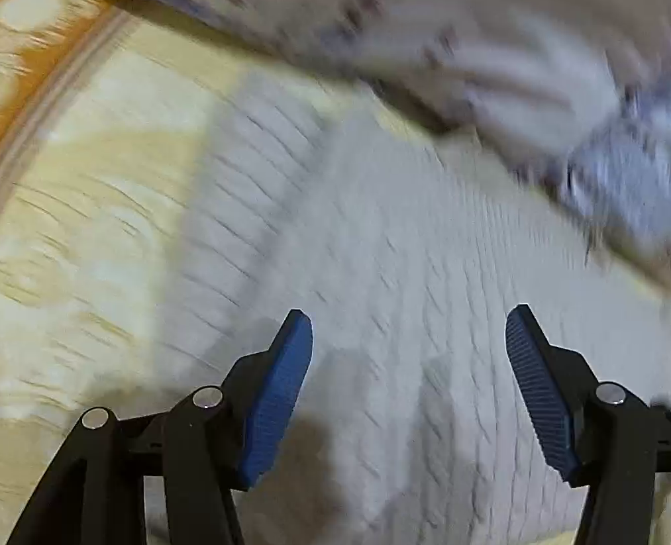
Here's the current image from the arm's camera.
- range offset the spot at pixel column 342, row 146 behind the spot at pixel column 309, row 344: 8.0 centimetres.
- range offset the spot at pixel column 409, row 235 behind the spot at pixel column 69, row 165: 7.2 centimetres.
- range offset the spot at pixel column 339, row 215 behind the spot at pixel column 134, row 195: 3.8 centimetres.
